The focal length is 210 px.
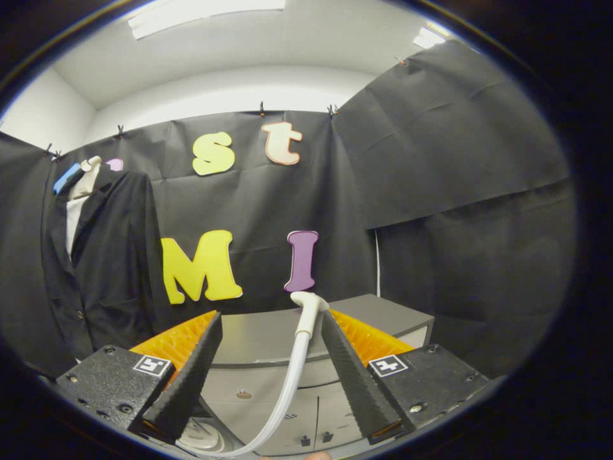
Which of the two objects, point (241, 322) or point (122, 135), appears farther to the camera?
point (122, 135)

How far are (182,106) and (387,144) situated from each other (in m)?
1.073

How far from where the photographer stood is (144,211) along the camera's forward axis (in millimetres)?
342

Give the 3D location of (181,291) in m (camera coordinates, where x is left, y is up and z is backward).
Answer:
(0.476, -0.278, -0.658)

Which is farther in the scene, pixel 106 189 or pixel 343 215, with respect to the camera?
pixel 343 215

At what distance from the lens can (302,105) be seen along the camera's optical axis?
888mm

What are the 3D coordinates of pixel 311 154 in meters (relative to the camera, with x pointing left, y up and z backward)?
(-0.033, 0.376, -0.849)

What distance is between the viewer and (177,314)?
637 mm

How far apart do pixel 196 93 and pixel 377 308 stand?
1.453m

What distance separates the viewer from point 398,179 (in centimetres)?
68.4

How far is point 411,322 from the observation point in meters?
0.361

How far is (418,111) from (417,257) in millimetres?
613

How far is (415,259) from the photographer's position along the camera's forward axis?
693 mm

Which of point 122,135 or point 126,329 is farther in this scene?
point 122,135

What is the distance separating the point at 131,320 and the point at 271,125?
3.189 feet

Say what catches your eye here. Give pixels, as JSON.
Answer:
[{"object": "pale shirt", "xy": [75, 211]}]

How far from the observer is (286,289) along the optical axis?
775mm

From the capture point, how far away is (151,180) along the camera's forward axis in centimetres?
68.1
